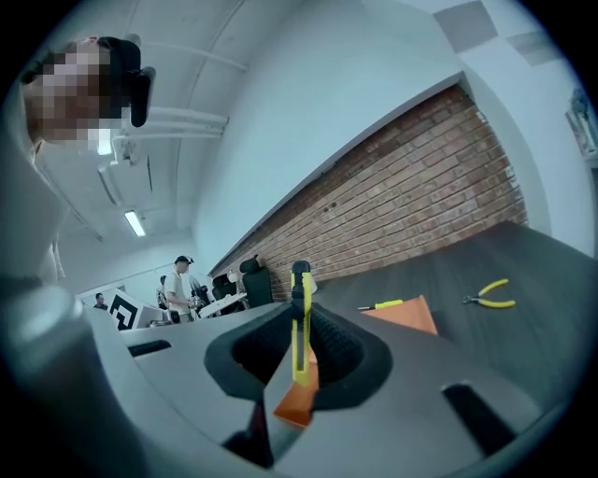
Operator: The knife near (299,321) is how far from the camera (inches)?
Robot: The camera is 4.1 inches from the knife near (299,321).
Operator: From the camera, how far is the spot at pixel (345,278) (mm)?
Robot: I'd estimate 778 millimetres.
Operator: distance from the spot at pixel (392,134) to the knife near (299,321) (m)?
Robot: Somewhere around 0.941 metres.
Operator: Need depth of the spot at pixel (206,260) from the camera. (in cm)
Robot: Roughly 315.4 centimetres.
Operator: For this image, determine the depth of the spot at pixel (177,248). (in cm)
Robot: Its depth is about 341.4 centimetres.
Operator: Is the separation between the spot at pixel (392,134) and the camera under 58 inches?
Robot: Yes
